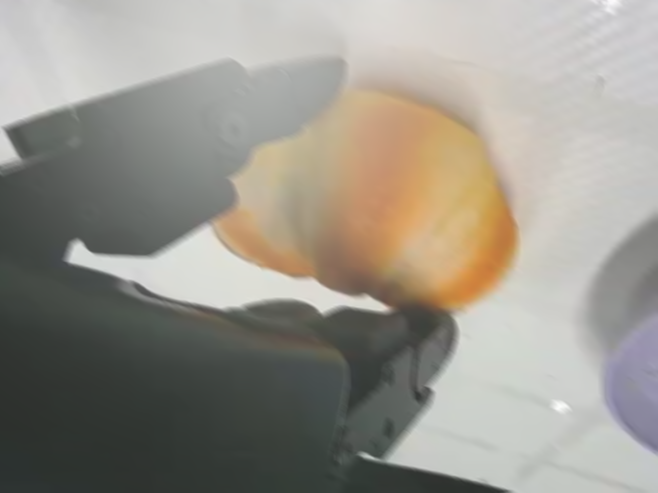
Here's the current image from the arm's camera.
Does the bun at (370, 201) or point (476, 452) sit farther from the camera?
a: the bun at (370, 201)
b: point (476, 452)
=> b
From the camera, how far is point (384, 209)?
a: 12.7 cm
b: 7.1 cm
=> a
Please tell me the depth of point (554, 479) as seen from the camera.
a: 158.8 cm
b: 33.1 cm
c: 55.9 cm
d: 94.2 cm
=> b
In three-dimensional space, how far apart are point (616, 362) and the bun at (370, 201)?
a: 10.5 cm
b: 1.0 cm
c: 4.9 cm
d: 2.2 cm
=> a
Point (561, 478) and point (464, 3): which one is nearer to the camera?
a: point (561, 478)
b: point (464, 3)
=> b
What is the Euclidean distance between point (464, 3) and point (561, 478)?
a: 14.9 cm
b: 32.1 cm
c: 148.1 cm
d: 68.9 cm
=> b
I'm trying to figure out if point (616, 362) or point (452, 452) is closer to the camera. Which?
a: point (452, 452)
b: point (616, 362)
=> b
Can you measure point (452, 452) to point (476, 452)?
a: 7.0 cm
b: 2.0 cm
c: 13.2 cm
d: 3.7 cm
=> b
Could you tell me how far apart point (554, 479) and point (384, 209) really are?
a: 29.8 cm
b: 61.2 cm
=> a
